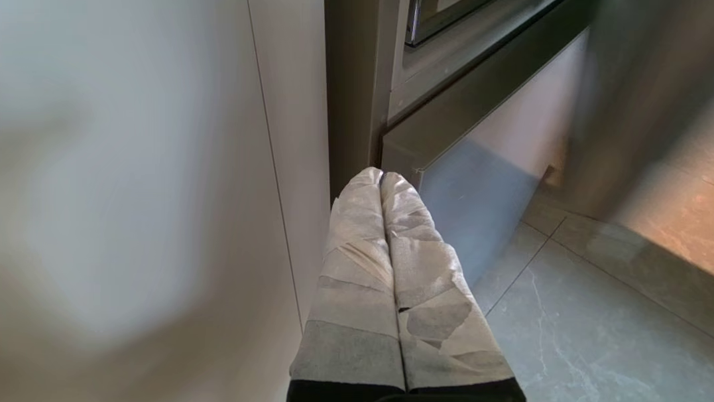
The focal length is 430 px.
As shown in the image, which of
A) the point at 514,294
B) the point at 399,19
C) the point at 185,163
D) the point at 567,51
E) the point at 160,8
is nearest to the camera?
the point at 160,8

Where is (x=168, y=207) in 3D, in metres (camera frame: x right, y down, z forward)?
(-0.122, 0.004, 0.273)

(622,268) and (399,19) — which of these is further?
(622,268)

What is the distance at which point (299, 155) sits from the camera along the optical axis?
362 mm

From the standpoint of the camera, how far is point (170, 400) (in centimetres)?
40.5

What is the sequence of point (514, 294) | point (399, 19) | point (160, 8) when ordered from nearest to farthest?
point (160, 8) < point (399, 19) < point (514, 294)

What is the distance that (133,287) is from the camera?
28.7 cm

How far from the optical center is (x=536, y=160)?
83.6 centimetres

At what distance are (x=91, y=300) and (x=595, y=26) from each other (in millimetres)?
677

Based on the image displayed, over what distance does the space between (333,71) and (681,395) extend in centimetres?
118.6

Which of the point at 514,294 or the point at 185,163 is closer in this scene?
the point at 185,163

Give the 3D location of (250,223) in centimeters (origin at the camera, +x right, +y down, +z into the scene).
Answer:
(-8.8, 1.9, 35.4)

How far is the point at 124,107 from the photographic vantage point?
21.6 centimetres

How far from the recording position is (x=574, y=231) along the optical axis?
1.30m

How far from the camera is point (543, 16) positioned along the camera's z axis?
58.5 cm

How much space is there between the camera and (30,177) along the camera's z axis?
7.82 inches

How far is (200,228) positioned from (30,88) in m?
0.15

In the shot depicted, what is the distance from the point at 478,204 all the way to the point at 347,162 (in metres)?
0.29

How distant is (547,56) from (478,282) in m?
0.78

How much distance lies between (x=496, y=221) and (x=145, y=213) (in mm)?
712

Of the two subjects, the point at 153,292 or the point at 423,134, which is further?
the point at 423,134

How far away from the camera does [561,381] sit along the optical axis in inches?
41.34

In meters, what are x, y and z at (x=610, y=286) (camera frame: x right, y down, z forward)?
(0.698, 0.236, 1.208)
